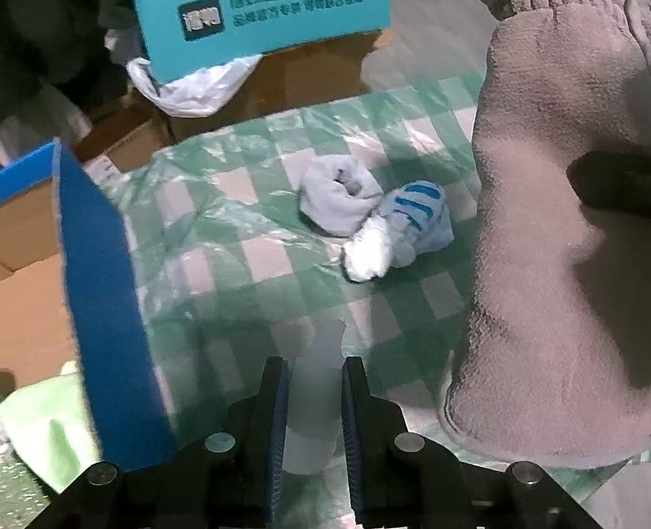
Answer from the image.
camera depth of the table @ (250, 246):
28 cm
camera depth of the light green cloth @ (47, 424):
18 cm
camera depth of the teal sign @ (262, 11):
41 cm
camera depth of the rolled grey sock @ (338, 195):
26 cm
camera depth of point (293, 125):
32 cm
